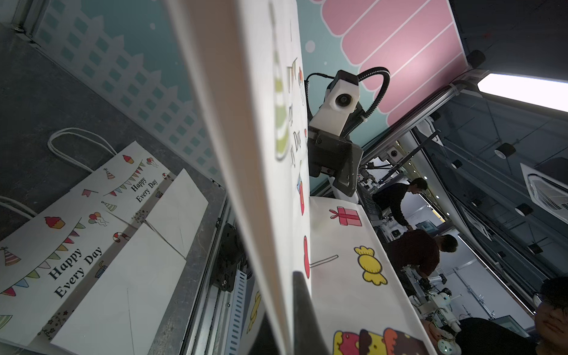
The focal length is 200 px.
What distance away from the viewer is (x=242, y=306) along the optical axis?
0.567 m

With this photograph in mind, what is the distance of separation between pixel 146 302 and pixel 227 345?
20.6cm

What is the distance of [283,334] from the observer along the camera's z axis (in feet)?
0.207

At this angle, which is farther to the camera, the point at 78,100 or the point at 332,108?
the point at 78,100

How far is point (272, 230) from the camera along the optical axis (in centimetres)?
6.1

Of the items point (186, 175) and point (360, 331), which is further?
point (186, 175)

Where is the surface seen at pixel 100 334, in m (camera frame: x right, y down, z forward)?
(-0.285, 0.228, 0.326)

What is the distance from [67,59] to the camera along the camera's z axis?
0.619 metres

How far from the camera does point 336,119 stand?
298 millimetres

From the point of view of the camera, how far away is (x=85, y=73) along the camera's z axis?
0.641m

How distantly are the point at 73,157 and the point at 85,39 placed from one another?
0.387 metres

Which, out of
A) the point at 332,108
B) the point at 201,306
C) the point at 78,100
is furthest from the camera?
the point at 78,100

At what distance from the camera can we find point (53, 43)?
23.46 inches

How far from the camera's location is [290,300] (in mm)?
72

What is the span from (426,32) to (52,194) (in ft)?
3.360

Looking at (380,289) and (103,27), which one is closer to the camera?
(380,289)

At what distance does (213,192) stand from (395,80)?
2.419 feet

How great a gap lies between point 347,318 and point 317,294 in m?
0.022

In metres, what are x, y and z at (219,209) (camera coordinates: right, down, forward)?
(-0.226, 0.104, 0.718)

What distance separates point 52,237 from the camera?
1.165 ft

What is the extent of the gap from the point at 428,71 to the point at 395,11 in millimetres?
224

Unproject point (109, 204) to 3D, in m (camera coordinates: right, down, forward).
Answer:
(-0.381, 0.054, 0.448)

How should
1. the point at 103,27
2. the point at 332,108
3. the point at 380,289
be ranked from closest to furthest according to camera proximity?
the point at 380,289, the point at 332,108, the point at 103,27
